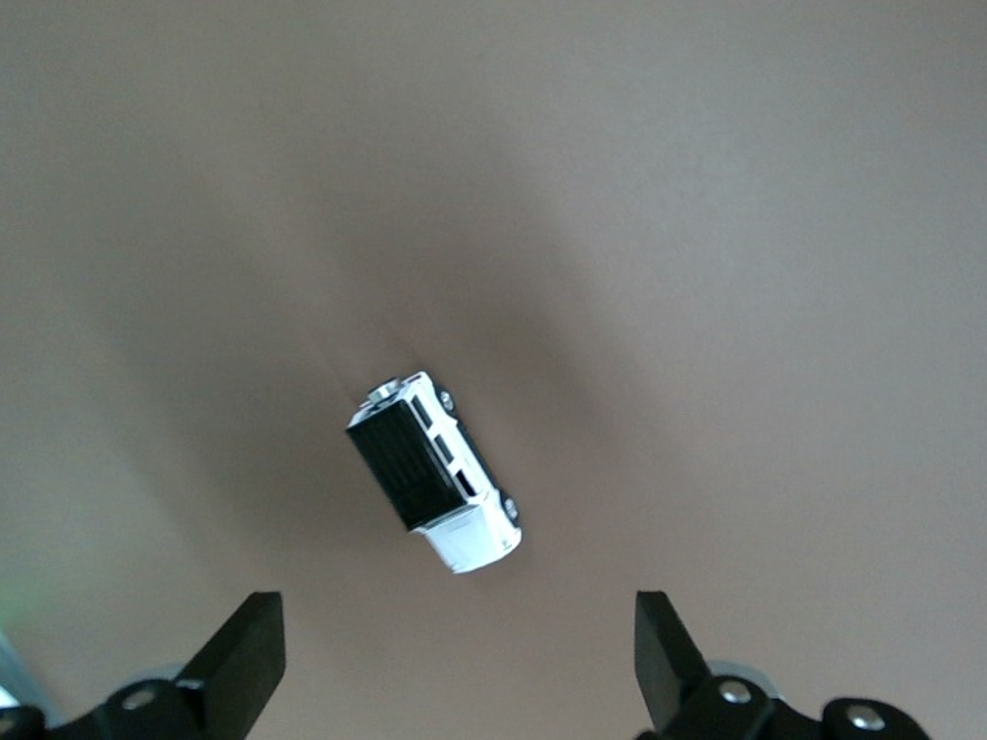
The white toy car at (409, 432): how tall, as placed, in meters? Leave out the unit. 0.047
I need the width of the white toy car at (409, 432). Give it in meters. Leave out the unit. 0.059
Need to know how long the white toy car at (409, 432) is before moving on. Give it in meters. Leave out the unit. 0.124
